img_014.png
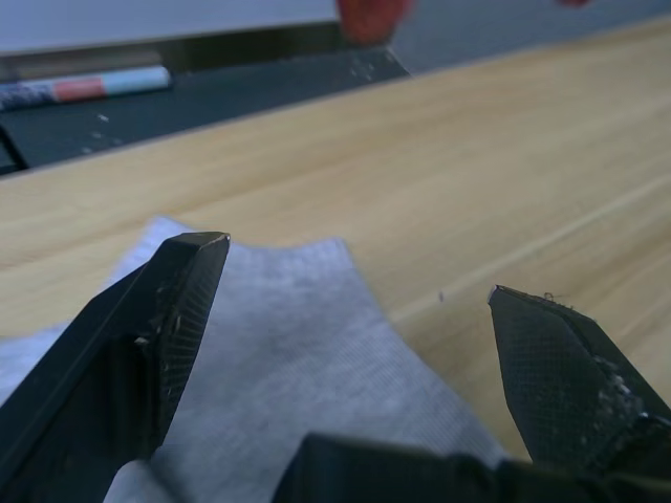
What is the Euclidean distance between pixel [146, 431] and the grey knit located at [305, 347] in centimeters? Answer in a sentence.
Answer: From pixel [146, 431] to the grey knit located at [305, 347] it is 7.1 cm.
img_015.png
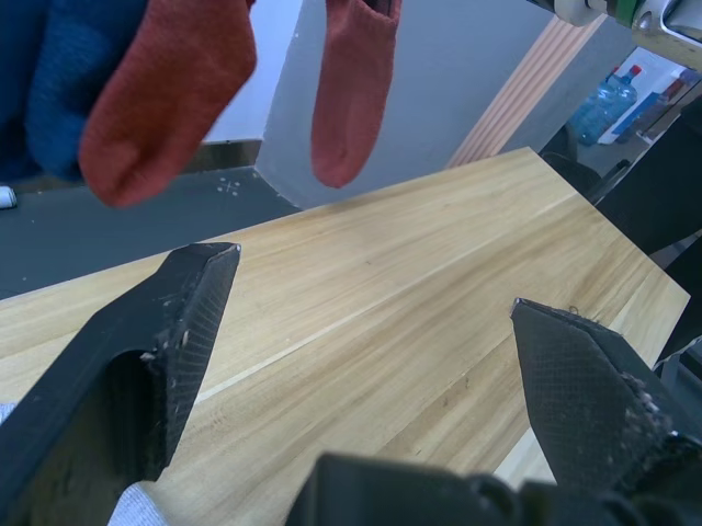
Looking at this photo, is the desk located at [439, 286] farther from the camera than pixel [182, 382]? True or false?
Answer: True
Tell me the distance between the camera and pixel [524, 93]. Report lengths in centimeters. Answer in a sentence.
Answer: The scene depth at pixel [524, 93] is 60.5 cm.
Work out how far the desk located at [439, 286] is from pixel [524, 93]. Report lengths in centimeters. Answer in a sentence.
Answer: A string stretched from the desk located at [439, 286] to pixel [524, 93] would measure 39.2 cm.
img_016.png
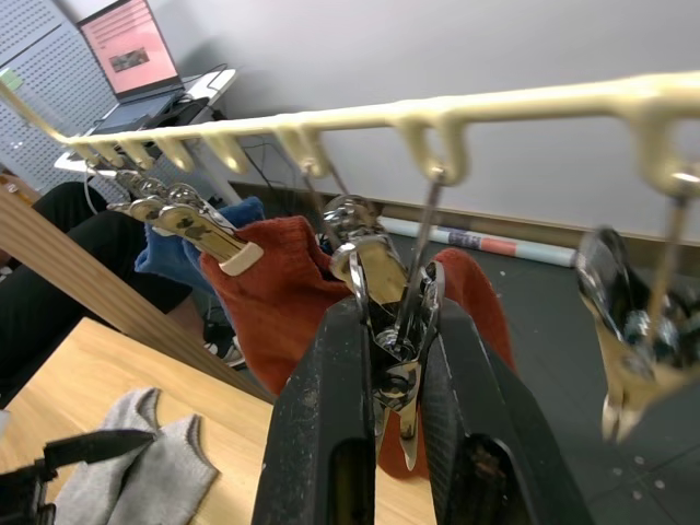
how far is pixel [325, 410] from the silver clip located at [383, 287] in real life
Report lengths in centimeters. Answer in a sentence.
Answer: From the silver clip located at [383, 287] to pixel [325, 410] it is 3.8 cm.
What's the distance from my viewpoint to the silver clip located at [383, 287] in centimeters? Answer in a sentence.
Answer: In this image, the depth of the silver clip located at [383, 287] is roughly 9.5 cm.
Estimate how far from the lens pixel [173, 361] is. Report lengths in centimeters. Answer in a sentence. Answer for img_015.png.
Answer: As far as I can tell, pixel [173, 361] is 6.4 cm from the camera.
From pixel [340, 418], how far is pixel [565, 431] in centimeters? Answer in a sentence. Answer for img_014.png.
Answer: distance from pixel [340, 418] to pixel [565, 431] is roughly 6.9 cm
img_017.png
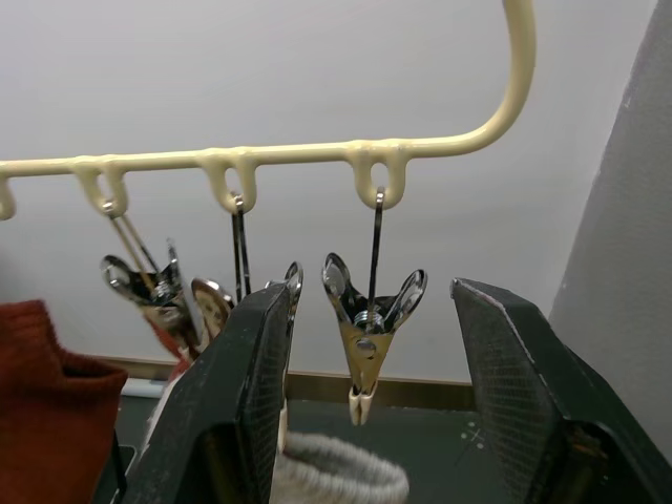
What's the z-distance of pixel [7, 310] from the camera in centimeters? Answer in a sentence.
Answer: From the lens, pixel [7, 310] is about 19.4 cm away.
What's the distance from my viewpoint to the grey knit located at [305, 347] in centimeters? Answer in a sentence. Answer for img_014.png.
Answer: The distance between the lens and the grey knit located at [305, 347] is 13.5 cm.
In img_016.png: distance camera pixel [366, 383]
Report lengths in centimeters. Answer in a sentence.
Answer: Relative to the camera, pixel [366, 383] sits at a depth of 6.7 cm.
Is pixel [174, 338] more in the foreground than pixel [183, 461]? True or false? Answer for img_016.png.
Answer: False
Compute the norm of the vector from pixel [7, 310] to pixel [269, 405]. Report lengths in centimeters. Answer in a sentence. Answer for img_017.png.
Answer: The direct distance between pixel [7, 310] and pixel [269, 405] works out to 18.7 cm.
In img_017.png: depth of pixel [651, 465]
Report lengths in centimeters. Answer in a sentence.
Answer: Pixel [651, 465] lies at roughly 5.6 cm from the camera.
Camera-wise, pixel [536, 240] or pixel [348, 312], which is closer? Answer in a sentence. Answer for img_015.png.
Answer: Comparing pixel [536, 240] with pixel [348, 312], the nearer to the camera is pixel [348, 312].
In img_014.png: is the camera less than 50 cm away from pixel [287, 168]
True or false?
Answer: True
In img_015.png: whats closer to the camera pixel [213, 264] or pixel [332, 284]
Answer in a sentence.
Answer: Checking pixel [213, 264] against pixel [332, 284], the one with less depth is pixel [213, 264].
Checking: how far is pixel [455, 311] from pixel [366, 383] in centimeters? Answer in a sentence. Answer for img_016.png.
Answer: The straight-line distance between pixel [455, 311] and pixel [366, 383] is 2.5 cm.
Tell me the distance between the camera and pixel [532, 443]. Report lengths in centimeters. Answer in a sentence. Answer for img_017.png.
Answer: Relative to the camera, pixel [532, 443] sits at a depth of 6.6 cm.
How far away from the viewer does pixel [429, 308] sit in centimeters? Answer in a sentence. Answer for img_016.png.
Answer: From the lens, pixel [429, 308] is about 8.5 cm away.
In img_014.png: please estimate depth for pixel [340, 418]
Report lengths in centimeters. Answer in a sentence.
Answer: The scene depth at pixel [340, 418] is 12.6 cm.
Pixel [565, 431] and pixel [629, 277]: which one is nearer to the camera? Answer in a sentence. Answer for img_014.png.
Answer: Comparing how far pixel [565, 431] and pixel [629, 277] are from the camera, the nearer is pixel [565, 431].
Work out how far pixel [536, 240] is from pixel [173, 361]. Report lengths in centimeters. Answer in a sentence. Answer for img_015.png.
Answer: From pixel [536, 240] to pixel [173, 361] it is 43.2 cm.
